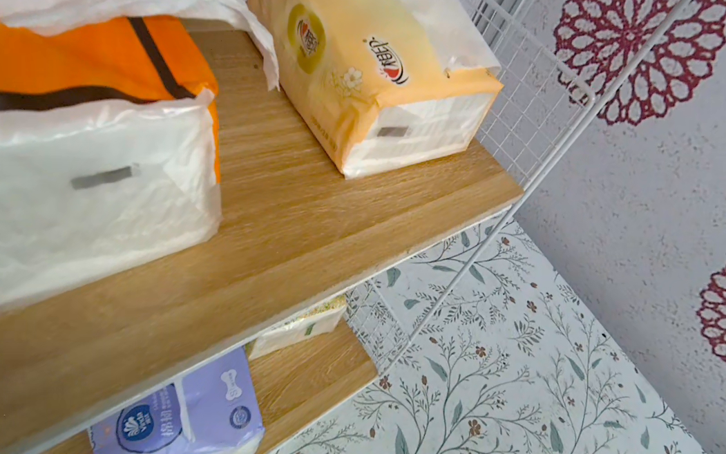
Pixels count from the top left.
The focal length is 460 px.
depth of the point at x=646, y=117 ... 59.4 centimetres
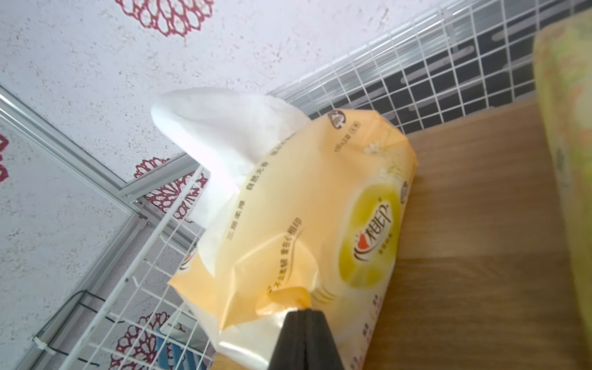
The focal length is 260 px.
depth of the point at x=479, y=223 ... 11.8 centimetres
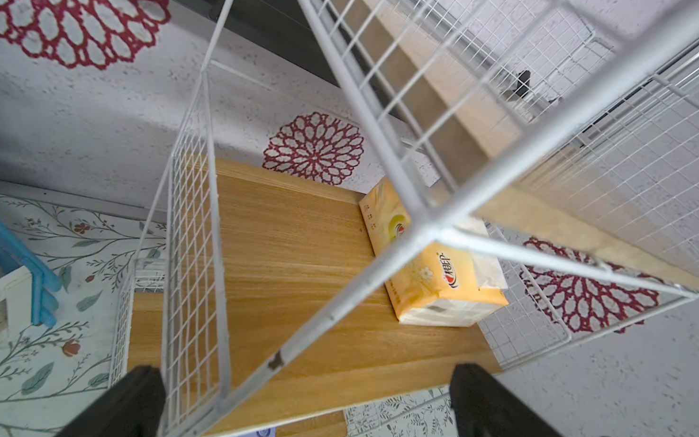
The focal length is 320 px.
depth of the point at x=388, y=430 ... 51.9 centimetres
